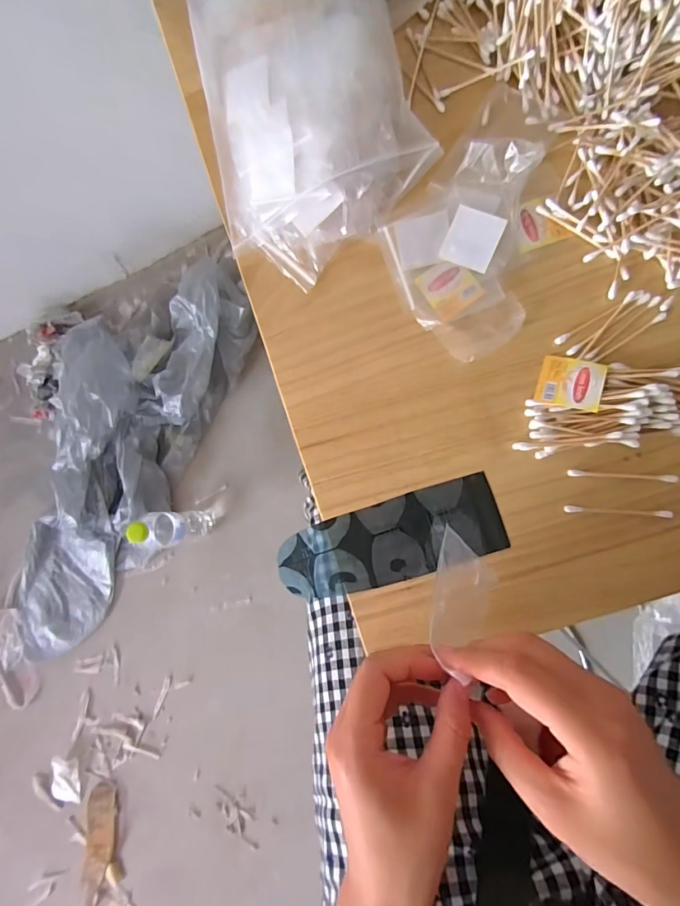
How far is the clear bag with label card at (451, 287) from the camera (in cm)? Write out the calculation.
Edges: (404, 217), (492, 352)
Physical size ≈ 12.5 cm
Apparent size = √((492 − 404)² + (352 − 217)²) = 161 px
Focal length ≈ 440 px
Depth = focal length × physical size ÷ apparent size = 440 × 12.5 ÷ 161 = 34.2 cm
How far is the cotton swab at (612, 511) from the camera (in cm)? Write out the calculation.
Edges: (563, 509), (674, 515)
Physical size ≈ 8.0 cm
Apparent size = √((674 − 563)² + (515 − 509)²) = 111 px
Depth = focal length × physical size ÷ apparent size = 440 × 8.0 ÷ 111 = 31.7 cm
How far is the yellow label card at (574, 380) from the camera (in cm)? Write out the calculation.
Edges: (538, 378), (602, 392)
Physical size ≈ 4.9 cm
Apparent size = √((602 − 538)² + (392 − 378)²) = 66 px
Depth = focal length × physical size ÷ apparent size = 440 × 4.9 ÷ 66 = 32.7 cm
